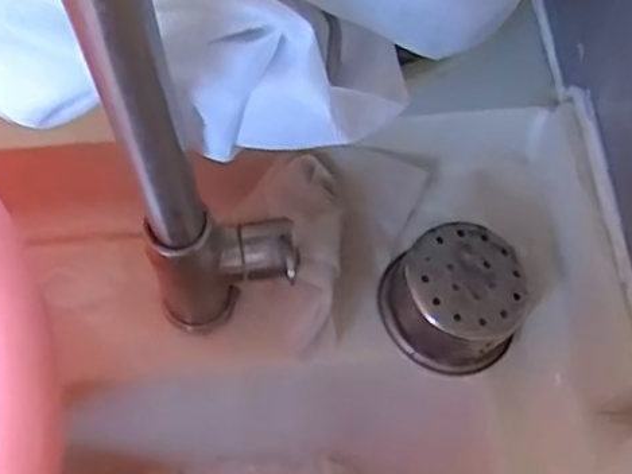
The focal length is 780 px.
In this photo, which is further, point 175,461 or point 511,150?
point 175,461

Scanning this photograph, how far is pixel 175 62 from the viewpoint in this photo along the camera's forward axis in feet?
0.853

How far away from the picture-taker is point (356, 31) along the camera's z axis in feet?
0.965

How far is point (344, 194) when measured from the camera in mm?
434

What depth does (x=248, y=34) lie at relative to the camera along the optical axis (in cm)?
26.2

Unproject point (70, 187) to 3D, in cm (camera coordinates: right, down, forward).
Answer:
(-13.7, -2.8, 43.5)

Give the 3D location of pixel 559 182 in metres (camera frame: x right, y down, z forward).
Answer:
(0.128, -0.029, 0.406)

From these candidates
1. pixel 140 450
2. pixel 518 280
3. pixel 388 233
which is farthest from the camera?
pixel 140 450

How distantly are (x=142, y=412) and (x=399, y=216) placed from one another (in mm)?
263

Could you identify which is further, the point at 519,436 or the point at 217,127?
the point at 519,436

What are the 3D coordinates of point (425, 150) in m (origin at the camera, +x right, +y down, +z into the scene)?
(0.063, -0.050, 0.445)

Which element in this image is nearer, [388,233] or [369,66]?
[369,66]

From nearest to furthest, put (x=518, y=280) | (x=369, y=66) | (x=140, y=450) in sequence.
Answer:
(x=369, y=66) < (x=518, y=280) < (x=140, y=450)

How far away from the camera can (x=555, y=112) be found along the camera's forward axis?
0.408 metres

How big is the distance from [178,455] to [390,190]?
0.270 m

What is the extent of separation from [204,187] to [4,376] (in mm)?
166

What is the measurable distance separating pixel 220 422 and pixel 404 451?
0.457ft

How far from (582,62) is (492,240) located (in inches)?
3.93

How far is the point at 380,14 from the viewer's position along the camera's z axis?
0.924 feet

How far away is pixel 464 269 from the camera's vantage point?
385mm

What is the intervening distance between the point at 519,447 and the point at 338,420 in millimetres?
209

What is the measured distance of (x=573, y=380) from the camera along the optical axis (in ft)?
1.298

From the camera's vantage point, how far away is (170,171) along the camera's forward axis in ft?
0.934
